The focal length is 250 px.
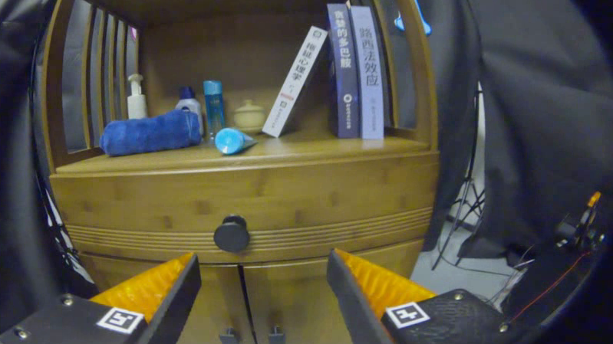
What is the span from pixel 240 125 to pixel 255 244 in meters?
0.329

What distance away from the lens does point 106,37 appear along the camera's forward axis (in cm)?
33.5

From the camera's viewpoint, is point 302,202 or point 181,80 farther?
point 181,80

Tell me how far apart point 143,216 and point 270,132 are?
0.300 meters

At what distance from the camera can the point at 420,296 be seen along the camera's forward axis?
9.3 cm

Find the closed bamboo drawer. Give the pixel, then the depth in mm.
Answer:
[243,201], 294 mm

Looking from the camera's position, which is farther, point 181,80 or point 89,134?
point 181,80

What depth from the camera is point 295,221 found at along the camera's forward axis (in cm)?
31.3

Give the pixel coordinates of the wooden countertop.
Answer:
(304,148)

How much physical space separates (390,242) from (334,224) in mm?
101

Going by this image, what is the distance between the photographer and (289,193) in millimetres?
301

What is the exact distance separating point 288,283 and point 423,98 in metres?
0.358

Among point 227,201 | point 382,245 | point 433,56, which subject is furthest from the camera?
point 433,56

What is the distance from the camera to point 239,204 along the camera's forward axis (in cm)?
29.4

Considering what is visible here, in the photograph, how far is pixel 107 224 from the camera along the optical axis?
26.2 cm

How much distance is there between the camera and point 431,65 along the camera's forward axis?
0.292 m

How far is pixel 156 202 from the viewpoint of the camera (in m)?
0.271

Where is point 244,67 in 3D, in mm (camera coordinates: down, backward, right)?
(-306, -576, -150)

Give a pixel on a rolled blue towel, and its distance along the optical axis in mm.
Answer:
(149, 132), 345 mm

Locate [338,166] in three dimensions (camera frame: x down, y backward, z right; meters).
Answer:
(-0.007, -0.303, 0.039)
